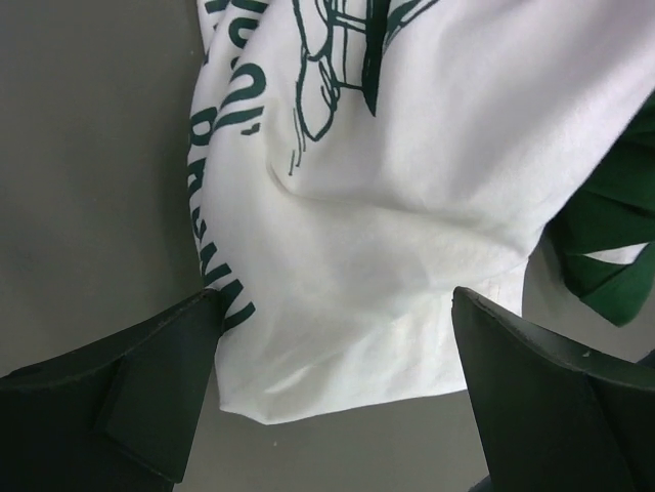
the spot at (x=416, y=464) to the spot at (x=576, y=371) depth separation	14.7 centimeters.
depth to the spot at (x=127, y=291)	16.5 centimeters.
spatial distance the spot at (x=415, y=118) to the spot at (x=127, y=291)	13.4 centimeters.
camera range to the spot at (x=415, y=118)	14.8 centimeters.
